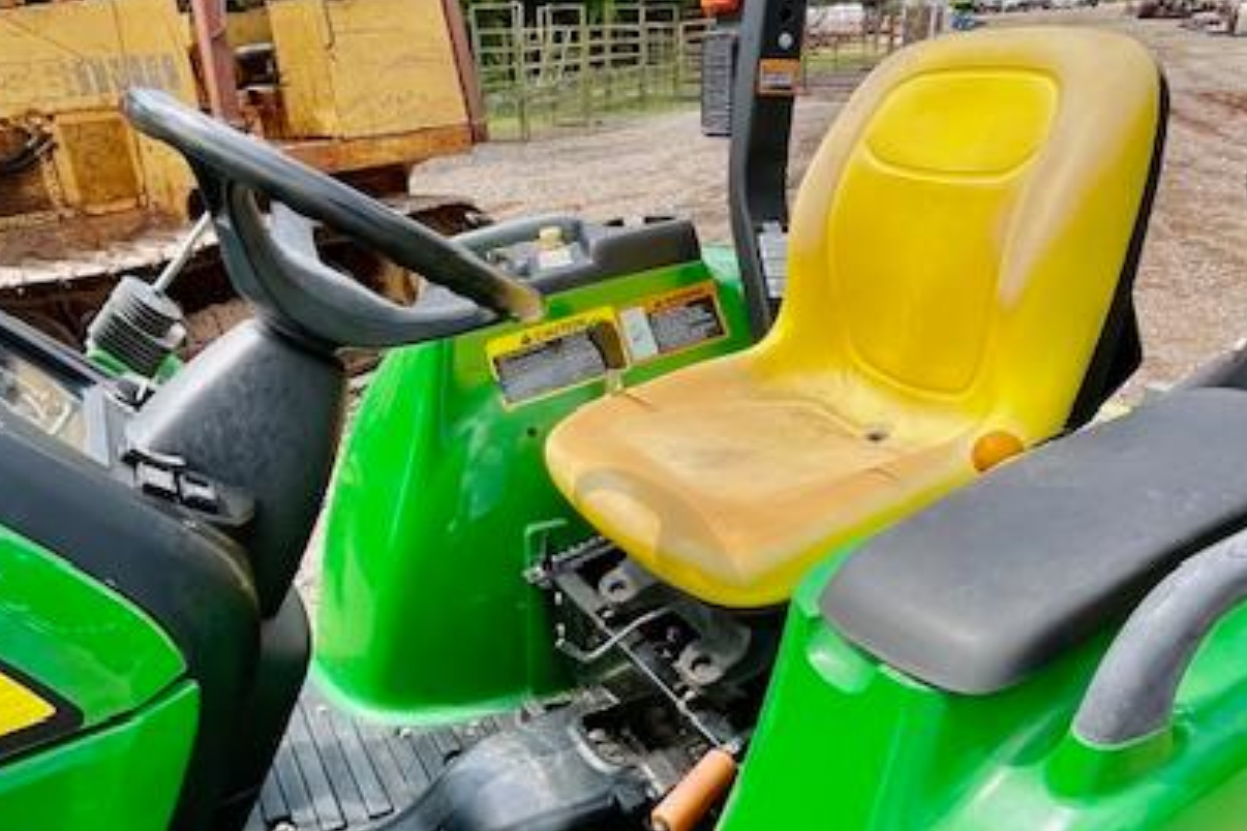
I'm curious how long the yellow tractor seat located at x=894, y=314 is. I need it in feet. 1.9ft
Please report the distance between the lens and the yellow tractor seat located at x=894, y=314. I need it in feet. 4.5ft
